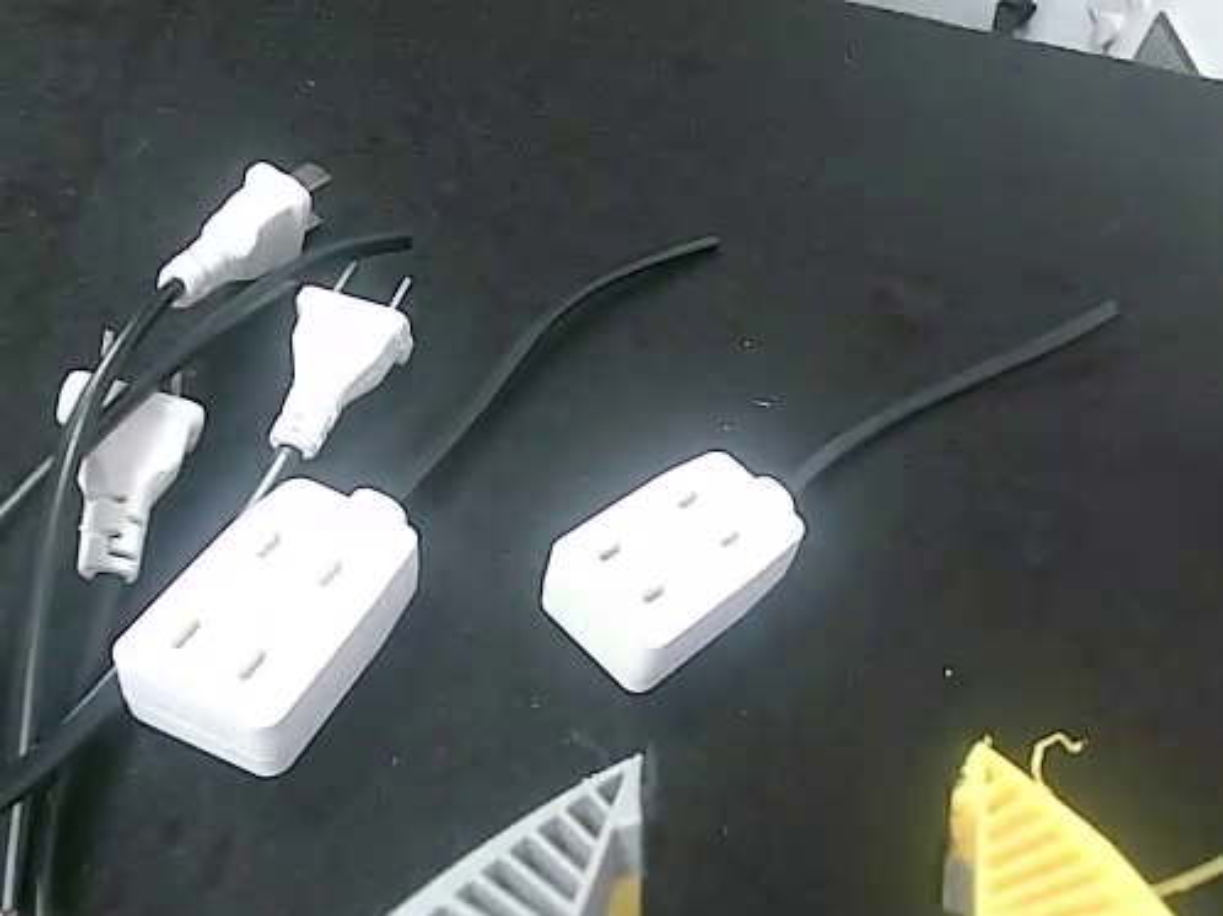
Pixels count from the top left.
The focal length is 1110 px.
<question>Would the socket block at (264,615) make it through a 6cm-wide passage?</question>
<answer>Yes</answer>
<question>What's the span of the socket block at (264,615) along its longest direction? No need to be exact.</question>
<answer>About 6cm</answer>
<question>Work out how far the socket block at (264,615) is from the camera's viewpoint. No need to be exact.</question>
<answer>About 19cm</answer>
